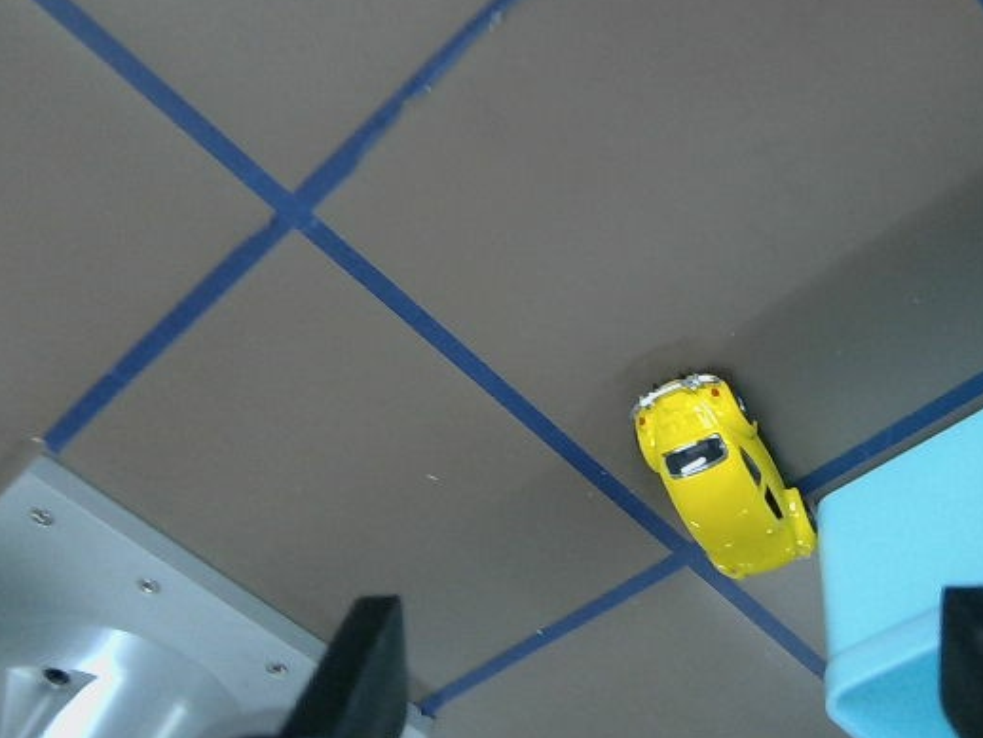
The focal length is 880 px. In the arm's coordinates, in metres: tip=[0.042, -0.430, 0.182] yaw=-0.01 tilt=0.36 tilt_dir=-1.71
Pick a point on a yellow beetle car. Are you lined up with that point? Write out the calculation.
Yellow beetle car: at (697, 437)
Spot straight below the gripper: (655, 212)
Offset right in the image ~ 0.017 m
Offset up in the image ~ -0.086 m
Image right, in the arm's axes = (cos(yaw), sin(yaw)) = (cos(-0.01), sin(-0.01)) = (1.000, -0.010)
Image up, in the arm's axes = (-sin(yaw), cos(yaw)) = (0.010, 1.000)
Move = offset right * image right + offset up * image up = 0.017 * (1.000, -0.010) + (-0.086) * (0.010, 1.000) = (0.016, -0.086) m
Target = tip + move = (0.042, -0.430) + (0.016, -0.086) = (0.058, -0.516) m
Length of the move = sqrt(0.016**2 + (-0.086)**2) = 0.087 m
Lined up (within 0.02 m)? 0.087 >= 0.02, so no
